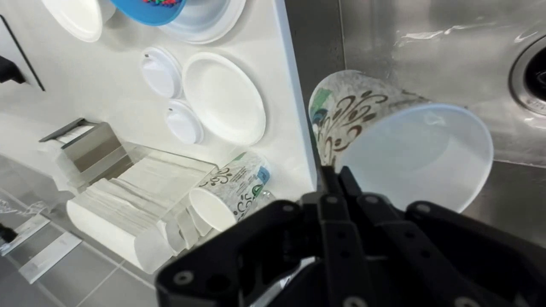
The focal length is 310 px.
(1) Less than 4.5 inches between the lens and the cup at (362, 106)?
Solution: nope
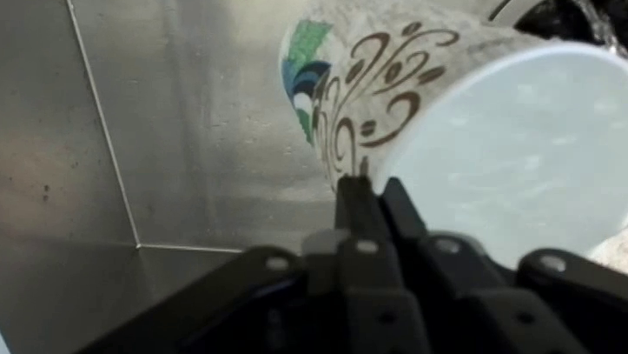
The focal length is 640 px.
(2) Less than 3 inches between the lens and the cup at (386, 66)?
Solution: nope
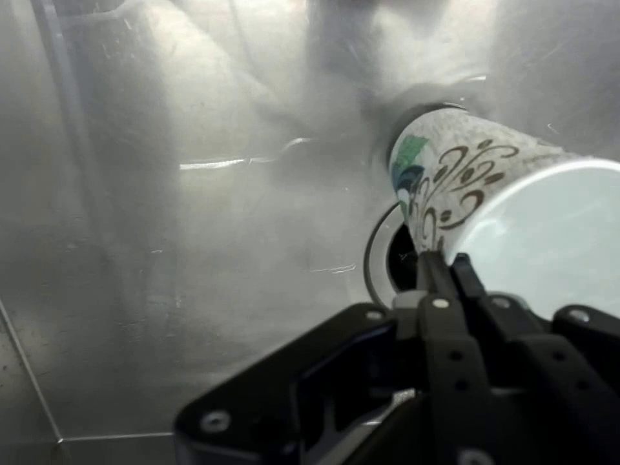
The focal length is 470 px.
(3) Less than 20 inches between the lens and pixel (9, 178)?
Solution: yep
